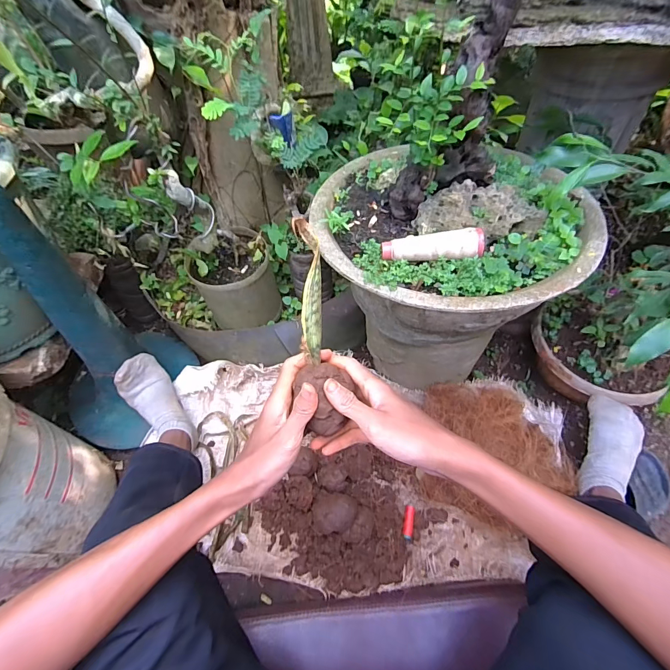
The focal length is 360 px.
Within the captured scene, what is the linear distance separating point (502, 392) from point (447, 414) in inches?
4.85

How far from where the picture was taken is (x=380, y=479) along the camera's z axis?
0.707 meters

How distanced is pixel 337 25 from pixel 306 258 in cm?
124.0

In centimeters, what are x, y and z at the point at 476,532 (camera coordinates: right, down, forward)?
(25.8, 36.0, 65.1)

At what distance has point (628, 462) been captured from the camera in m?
0.599

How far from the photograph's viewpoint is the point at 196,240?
613 millimetres

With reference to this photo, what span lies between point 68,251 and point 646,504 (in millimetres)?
1134

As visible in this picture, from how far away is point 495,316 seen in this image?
0.429 m

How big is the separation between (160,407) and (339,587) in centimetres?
46.4

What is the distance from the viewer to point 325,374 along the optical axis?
33.3 cm

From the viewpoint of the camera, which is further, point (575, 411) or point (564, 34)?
point (575, 411)

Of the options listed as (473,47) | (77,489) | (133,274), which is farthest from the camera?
(133,274)

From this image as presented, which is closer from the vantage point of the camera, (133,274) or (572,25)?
(572,25)

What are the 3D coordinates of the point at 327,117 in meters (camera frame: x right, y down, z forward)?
(-0.026, -0.756, 1.239)

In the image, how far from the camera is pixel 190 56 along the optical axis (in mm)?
541

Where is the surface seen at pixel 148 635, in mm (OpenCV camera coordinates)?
(-156, 252, 299)

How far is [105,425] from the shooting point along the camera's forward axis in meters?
0.732

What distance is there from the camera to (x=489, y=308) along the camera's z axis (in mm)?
387

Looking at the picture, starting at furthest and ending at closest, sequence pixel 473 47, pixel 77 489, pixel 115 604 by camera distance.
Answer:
pixel 77 489 > pixel 473 47 > pixel 115 604

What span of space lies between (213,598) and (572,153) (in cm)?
61.8

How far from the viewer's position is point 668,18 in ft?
1.245

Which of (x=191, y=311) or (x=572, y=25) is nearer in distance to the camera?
(x=572, y=25)

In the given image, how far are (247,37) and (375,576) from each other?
82.7cm
